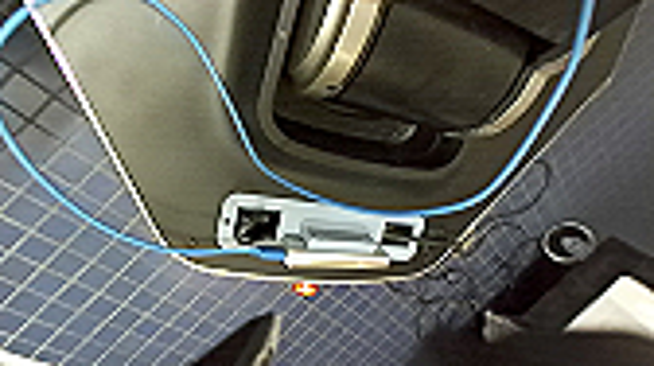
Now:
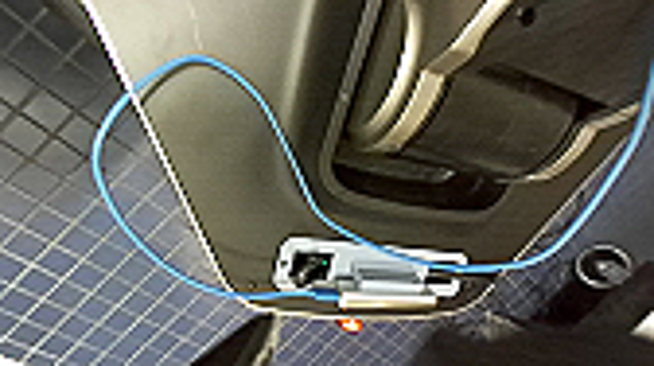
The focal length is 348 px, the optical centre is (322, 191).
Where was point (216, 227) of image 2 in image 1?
[147, 178]
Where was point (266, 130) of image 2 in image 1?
[199, 69]
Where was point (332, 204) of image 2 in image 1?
[275, 156]
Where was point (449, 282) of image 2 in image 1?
[406, 245]
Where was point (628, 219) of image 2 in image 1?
[594, 197]
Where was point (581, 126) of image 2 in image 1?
[531, 73]
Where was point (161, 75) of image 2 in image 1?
[74, 2]
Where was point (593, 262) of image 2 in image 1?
[560, 239]
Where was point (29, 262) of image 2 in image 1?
out of view
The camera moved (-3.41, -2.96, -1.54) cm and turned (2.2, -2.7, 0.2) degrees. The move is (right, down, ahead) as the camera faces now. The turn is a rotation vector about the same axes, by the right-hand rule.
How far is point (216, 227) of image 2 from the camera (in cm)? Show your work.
Same point in image 1: (147, 178)
Lens distortion: small
With the camera's turn undone = (147, 178) rotated by (-2.2, 2.7, -0.2) degrees = (167, 192)
Parallax in x = 167 − 216 = -49 px
Pixels from centre = 167 − 322 = -155 px
Depth = (focal length × move right − pixels from centre × move ahead) ÷ parallax = (348 × (-3.41) − (-155) × (-1.54)) ÷ (-49) = (-1186.68 − 238.7) ÷ (-49) = -1425.38 ÷ (-49) = 29.1 cm
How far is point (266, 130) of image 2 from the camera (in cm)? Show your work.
Same point in image 1: (199, 69)
Lens distortion: small
With the camera's turn undone = (199, 69) rotated by (-2.2, 2.7, -0.2) degrees = (218, 86)
Parallax in x = 218 − 266 = -48 px
Pixels from centre = 218 − 322 = -104 px
Depth = (focal length × move right − pixels from centre × move ahead) ÷ parallax = (348 × (-3.41) − (-104) × (-1.54)) ÷ (-48) = (-1186.68 − 160.16) ÷ (-48) = -1346.84 ÷ (-48) = 28.1 cm
